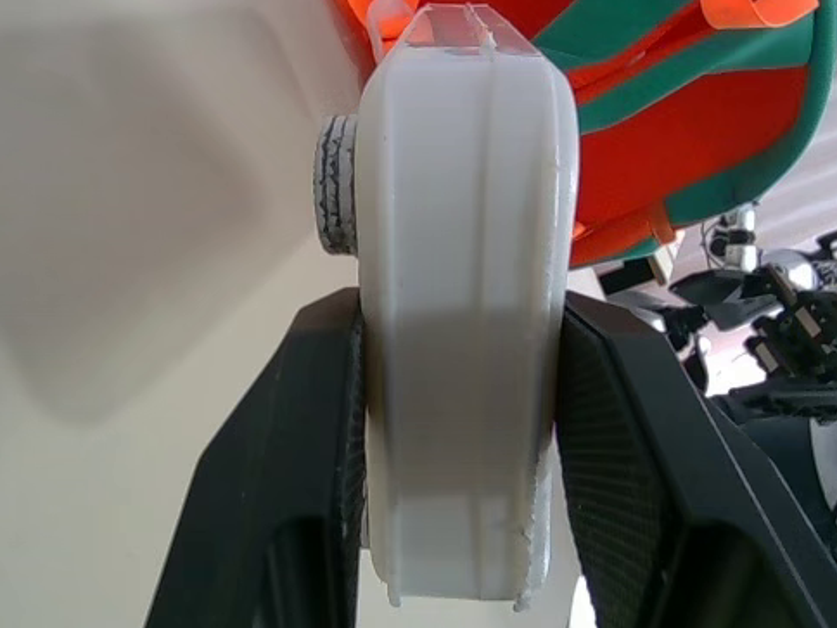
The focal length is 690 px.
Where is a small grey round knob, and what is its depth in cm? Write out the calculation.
Position in the image: (336, 203)
Opposite edges: (334, 116), (336, 253)
Size in the image = sqrt((336 - 334)**2 + (253 - 116)**2) = 137 px
Actual size ~ 2.1 cm
Depth = focal length * actual size / size in the image = 690 * 2.1 / 137 = 10.6 cm
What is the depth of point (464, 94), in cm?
8.2
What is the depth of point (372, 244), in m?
0.084
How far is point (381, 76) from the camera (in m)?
0.084
